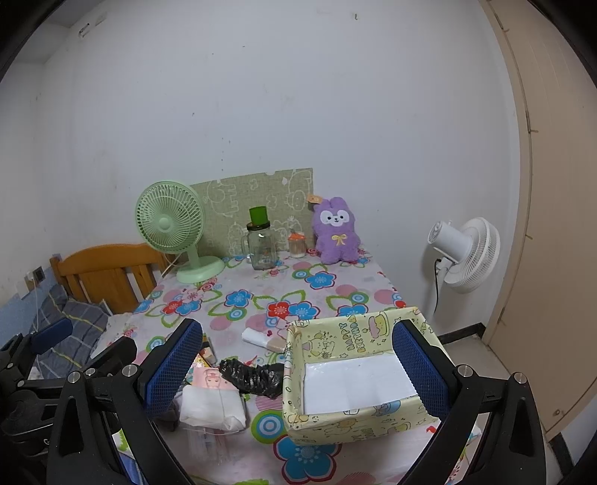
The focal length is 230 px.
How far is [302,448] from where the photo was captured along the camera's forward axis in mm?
219

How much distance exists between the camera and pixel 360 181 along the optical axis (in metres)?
0.76

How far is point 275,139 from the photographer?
2.277 ft

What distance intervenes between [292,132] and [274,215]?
0.30 meters

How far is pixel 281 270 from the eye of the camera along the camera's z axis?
69.8cm

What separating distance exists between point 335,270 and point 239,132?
21.61 inches

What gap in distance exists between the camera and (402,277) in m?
0.91

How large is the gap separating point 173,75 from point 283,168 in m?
0.58

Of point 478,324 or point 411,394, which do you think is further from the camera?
point 478,324

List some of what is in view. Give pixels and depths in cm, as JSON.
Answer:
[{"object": "yellow cartoon-print box", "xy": [358, 377], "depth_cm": 31.1}]

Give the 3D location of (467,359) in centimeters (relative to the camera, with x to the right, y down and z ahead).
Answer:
(101.8, 61.9, 98.6)

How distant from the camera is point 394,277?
0.91m

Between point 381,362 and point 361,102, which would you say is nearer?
point 381,362

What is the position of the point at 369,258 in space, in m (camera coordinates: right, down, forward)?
(0.231, 0.010, 0.711)

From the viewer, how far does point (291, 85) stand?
2.018 ft

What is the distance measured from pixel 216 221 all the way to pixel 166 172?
10.90 inches

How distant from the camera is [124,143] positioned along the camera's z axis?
2.100 ft

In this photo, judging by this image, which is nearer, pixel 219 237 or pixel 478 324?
pixel 219 237
